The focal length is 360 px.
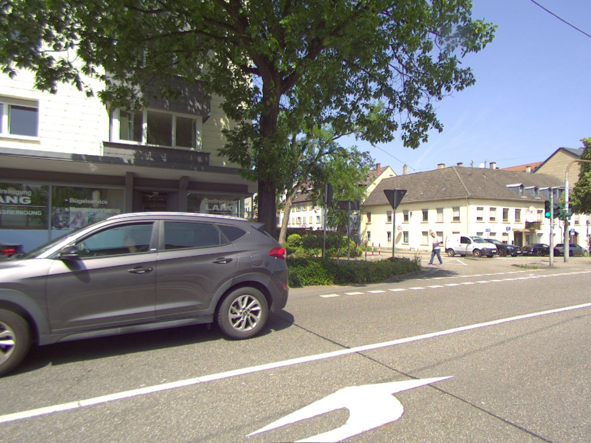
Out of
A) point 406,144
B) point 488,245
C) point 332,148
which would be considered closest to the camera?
point 406,144

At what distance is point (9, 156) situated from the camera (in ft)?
40.1

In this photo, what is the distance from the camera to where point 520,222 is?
44.4 metres

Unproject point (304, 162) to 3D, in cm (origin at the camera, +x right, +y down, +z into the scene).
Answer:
(82, -475, 3083)

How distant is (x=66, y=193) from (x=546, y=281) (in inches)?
662

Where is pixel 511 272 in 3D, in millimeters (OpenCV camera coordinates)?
(7722, 1747, 12643)

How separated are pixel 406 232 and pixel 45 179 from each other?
145 feet

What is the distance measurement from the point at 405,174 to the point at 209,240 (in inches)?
2130

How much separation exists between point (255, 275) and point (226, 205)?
39.2 feet

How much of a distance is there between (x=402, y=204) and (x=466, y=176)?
30.0ft

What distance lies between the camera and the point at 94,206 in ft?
47.4

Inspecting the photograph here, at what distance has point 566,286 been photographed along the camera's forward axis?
30.5ft

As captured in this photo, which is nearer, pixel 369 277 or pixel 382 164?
pixel 369 277

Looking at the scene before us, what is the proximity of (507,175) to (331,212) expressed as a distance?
83.5ft

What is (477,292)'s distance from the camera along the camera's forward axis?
27.4 ft

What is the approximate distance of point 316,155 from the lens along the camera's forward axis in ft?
95.5

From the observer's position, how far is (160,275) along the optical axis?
4.44 metres

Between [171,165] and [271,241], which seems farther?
[171,165]

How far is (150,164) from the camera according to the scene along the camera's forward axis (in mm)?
13662

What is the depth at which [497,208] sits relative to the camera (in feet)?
141

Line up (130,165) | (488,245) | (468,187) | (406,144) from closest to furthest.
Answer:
1. (406,144)
2. (130,165)
3. (488,245)
4. (468,187)

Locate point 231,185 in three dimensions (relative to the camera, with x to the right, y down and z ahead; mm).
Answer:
(-2941, -1616, 16956)

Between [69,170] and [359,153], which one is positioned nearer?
[69,170]
